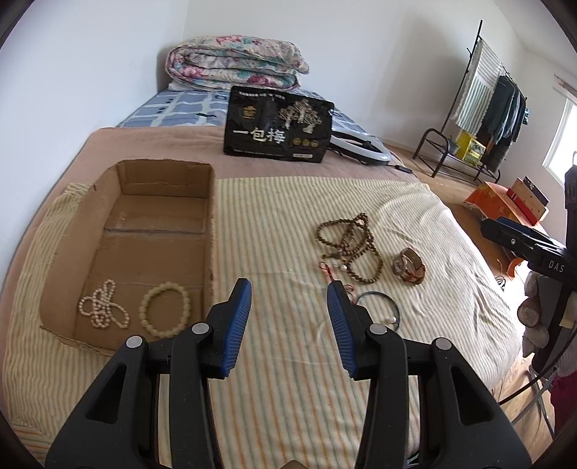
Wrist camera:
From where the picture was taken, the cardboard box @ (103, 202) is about nine inches away.
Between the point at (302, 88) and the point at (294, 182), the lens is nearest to the point at (294, 182).
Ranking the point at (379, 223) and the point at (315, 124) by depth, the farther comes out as the point at (315, 124).
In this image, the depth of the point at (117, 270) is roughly eight inches.
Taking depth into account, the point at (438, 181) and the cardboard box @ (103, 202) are eighty-five inches apart.
